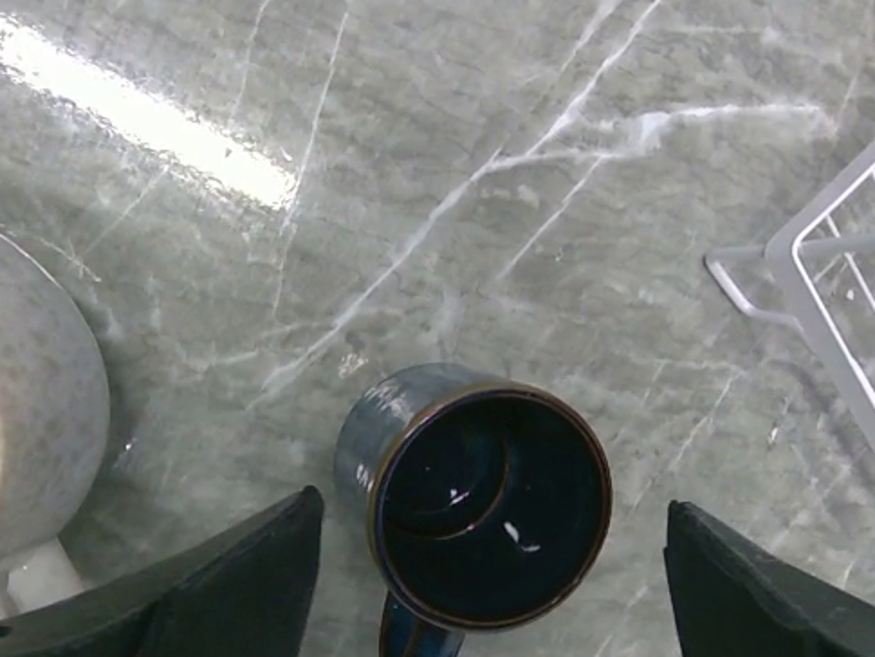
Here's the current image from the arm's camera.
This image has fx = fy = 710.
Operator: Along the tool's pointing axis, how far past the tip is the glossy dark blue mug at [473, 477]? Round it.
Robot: 6 centimetres forward.
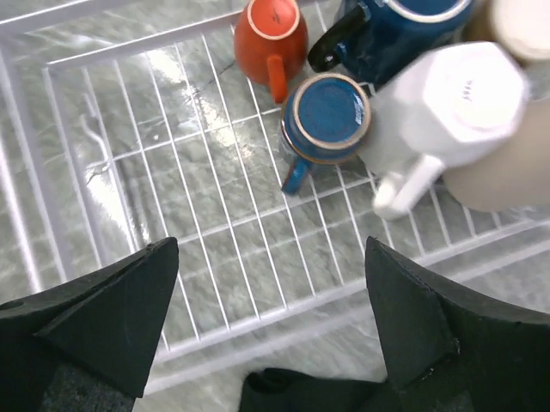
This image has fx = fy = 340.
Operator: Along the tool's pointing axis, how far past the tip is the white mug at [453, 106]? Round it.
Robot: 8 centimetres forward.
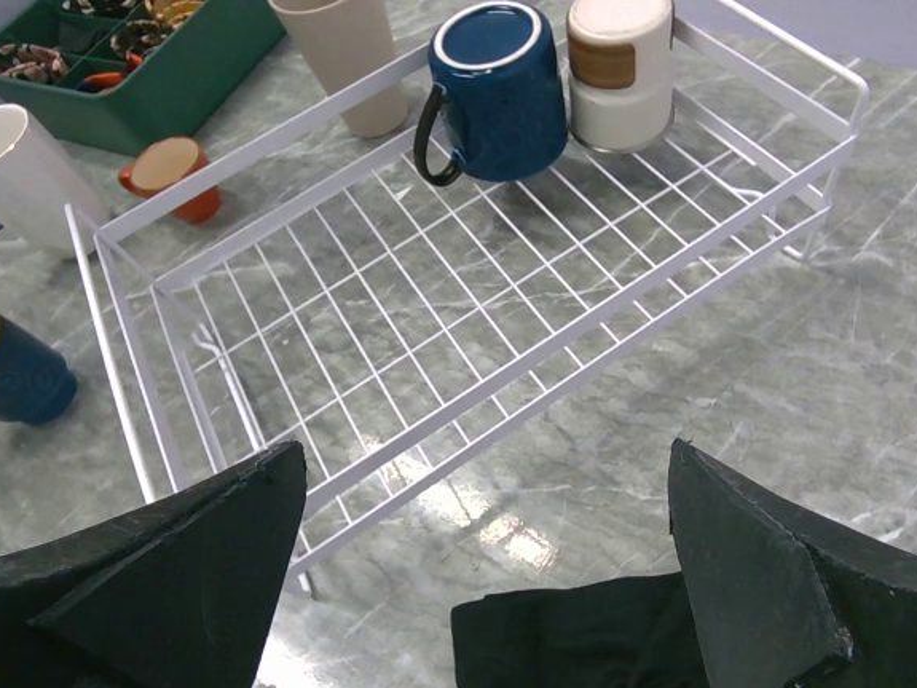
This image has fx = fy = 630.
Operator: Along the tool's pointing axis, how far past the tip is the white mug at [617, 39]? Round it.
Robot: 32 centimetres forward.
